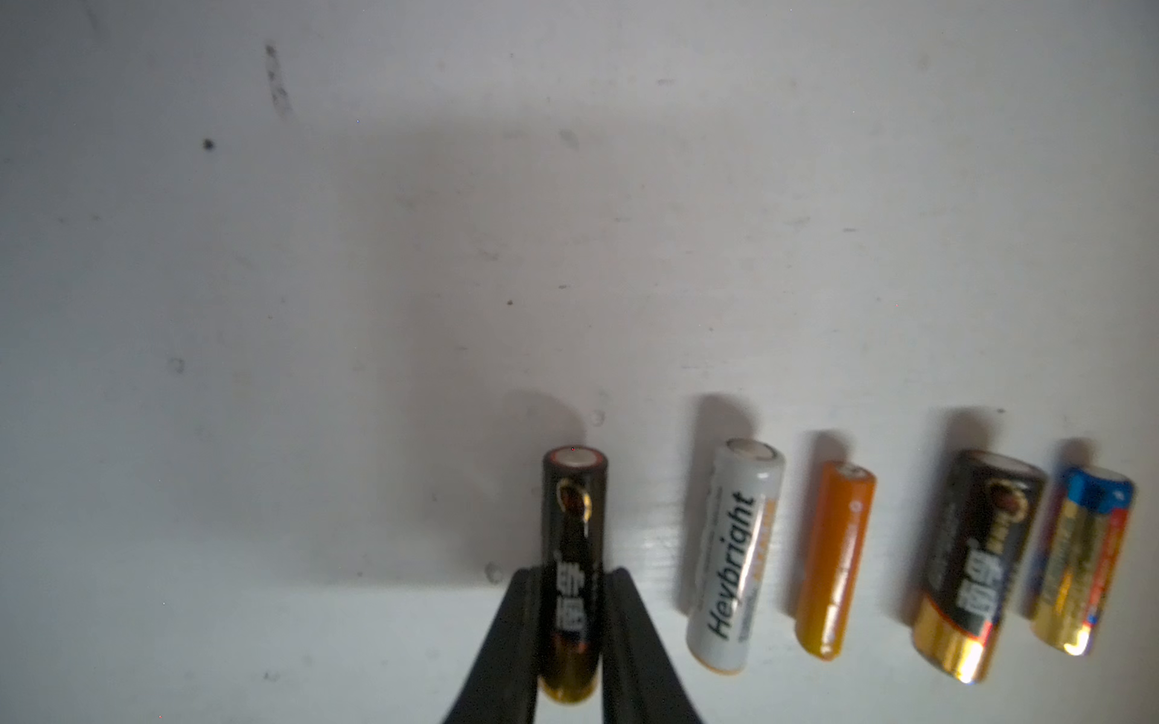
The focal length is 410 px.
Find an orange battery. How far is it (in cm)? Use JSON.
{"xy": [834, 558], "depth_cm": 9.2}
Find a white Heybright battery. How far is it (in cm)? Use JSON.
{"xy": [733, 558], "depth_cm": 8.6}
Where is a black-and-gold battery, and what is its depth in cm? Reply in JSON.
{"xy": [573, 501], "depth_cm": 8.1}
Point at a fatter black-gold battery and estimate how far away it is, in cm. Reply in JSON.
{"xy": [976, 564], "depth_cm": 9.0}
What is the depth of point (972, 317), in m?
0.090
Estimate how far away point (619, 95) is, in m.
0.081
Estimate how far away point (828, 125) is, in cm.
8.2
